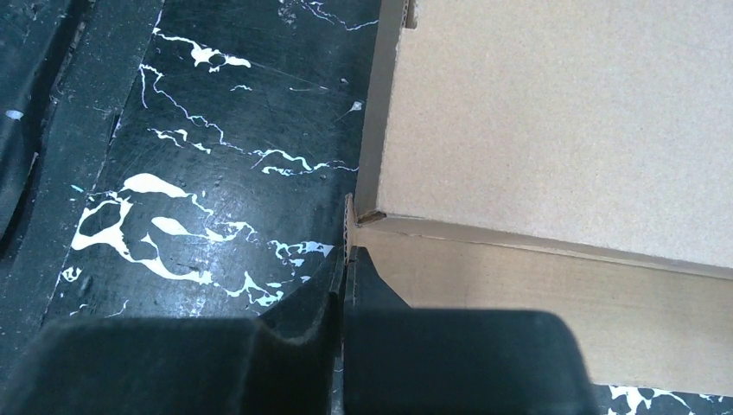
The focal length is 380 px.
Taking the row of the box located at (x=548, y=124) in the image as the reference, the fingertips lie below it.
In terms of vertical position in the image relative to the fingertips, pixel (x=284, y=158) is further up.
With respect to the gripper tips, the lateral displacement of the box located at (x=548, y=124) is 7 cm to the right.
